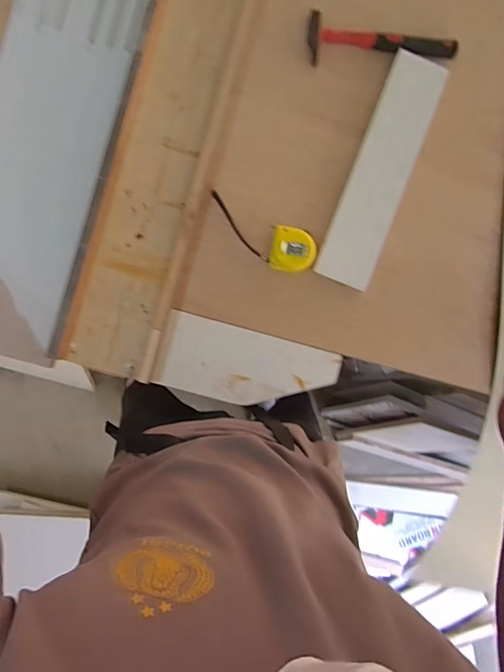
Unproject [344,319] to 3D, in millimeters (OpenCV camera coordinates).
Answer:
(150, -27, 696)

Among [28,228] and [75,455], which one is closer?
[28,228]

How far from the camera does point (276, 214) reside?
0.694 metres

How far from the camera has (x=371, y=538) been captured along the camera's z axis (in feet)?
5.038

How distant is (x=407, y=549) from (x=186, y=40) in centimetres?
161.1

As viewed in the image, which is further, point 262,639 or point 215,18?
point 215,18

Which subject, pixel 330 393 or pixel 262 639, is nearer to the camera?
pixel 262 639

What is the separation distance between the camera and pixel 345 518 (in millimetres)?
477

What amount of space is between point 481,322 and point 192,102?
58.5 cm

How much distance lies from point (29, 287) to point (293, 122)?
50.8 centimetres

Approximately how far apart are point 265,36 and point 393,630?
78.5cm

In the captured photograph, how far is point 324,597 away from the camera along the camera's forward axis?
26.0 cm

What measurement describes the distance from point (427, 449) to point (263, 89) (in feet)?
3.660

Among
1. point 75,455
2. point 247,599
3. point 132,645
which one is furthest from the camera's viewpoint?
point 75,455

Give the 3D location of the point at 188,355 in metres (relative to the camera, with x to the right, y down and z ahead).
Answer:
(-0.100, 0.031, 0.671)

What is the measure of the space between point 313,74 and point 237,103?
0.490ft

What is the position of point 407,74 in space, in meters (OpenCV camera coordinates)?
(0.254, -0.427, 0.701)

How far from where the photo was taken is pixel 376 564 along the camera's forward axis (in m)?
1.520

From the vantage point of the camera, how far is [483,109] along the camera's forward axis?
0.726 m

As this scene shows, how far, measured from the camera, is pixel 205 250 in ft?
2.204

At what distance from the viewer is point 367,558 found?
5.027 ft

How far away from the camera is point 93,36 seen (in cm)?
67.5

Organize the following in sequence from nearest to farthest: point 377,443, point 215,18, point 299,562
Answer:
point 299,562, point 215,18, point 377,443
